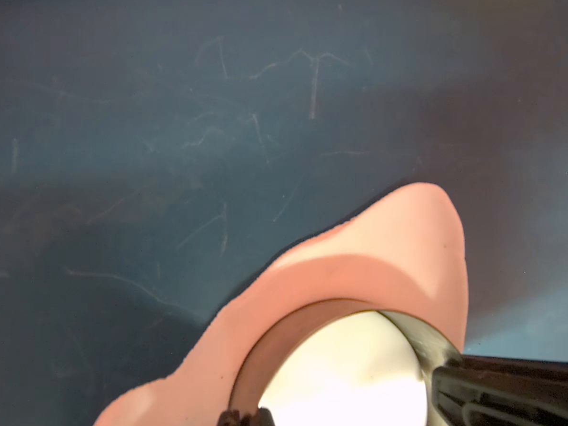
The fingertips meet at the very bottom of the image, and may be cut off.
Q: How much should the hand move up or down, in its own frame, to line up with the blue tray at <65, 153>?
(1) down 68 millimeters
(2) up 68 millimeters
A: (2)
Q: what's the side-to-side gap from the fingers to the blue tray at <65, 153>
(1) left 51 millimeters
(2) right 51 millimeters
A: (1)
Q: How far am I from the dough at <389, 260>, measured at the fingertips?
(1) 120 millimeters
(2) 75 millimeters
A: (2)
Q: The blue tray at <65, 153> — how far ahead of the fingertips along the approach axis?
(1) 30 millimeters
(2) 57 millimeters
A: (1)
